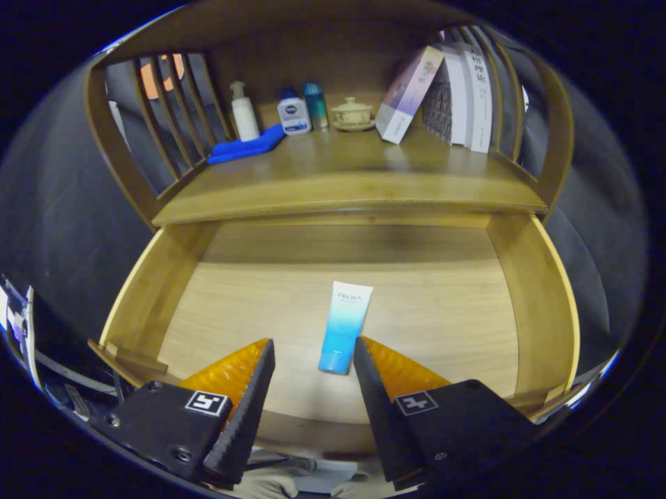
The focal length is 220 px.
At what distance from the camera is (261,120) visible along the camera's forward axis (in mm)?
416

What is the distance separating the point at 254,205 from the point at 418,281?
216 millimetres

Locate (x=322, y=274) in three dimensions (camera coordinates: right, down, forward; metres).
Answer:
(-0.013, 0.036, 0.286)

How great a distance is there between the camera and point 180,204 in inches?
10.36

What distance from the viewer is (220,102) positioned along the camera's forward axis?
35.1 cm

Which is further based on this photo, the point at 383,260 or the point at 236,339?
the point at 383,260

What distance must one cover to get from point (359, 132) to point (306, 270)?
321mm

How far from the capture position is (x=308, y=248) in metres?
0.321

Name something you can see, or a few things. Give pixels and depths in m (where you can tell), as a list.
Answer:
- white pump bottle (243,113): 0.360 m
- drawer (173,292): 0.265 m
- royal blue cloth (246,147): 0.349 m
- beige teacup (352,113): 0.341 m
- teal bottle (316,104): 0.367 m
- white-and-lilac box (409,93)

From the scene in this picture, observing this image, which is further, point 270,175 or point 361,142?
point 361,142

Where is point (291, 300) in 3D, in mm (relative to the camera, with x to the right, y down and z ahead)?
(-50, 72, 264)

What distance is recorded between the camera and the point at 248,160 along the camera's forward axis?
0.343 metres

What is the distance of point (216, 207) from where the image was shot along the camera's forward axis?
0.780 feet

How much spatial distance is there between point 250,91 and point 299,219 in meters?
0.372

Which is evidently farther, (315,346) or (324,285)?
(324,285)

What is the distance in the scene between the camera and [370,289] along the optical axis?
257 mm

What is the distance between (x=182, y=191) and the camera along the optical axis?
29.7cm

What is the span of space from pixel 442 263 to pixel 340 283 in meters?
0.138
